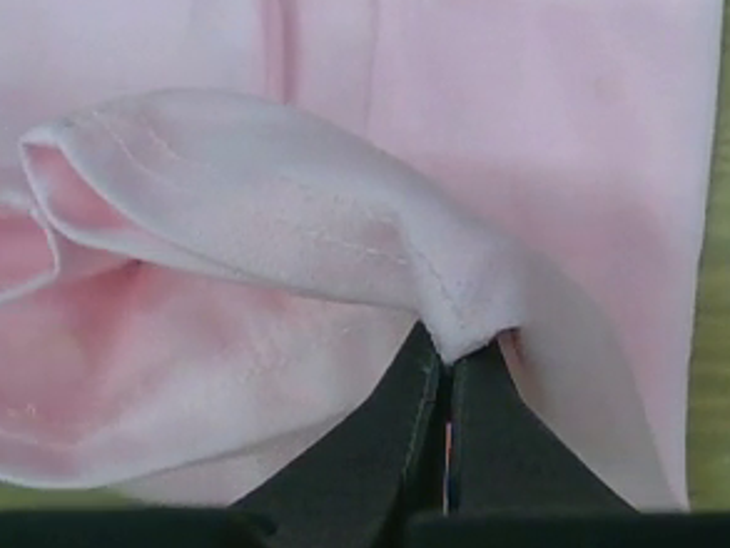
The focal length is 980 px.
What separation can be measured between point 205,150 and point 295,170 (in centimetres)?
1.9

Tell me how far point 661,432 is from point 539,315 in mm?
143

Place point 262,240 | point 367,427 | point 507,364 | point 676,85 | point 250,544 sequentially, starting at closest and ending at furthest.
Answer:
point 250,544 → point 367,427 → point 507,364 → point 262,240 → point 676,85

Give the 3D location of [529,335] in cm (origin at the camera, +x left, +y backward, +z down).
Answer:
(-2.3, -13.8, 0.9)

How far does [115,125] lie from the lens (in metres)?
0.18

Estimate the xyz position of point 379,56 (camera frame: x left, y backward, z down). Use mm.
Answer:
(-5, -287, -64)

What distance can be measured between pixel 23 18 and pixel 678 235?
0.22 metres

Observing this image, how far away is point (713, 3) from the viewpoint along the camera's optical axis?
0.839 feet

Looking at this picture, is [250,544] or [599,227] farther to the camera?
[599,227]

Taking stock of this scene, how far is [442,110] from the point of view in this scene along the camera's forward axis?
282 mm

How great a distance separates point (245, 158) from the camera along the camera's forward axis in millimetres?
164

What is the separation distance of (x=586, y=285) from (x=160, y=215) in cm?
14.6

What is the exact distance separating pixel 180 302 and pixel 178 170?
2.9 cm

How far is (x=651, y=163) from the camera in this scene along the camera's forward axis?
0.26 metres

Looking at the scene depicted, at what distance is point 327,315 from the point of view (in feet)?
0.55

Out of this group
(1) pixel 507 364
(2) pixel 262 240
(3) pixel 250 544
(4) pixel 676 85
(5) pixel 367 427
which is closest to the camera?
(3) pixel 250 544

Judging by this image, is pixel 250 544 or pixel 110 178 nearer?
pixel 250 544

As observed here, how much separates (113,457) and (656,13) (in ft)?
0.59

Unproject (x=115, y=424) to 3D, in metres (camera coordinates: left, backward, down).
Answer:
(0.045, -0.187, 0.027)

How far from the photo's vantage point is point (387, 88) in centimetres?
28.7

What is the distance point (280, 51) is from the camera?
0.30 meters

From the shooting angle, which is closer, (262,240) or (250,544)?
(250,544)

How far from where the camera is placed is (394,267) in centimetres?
14.8
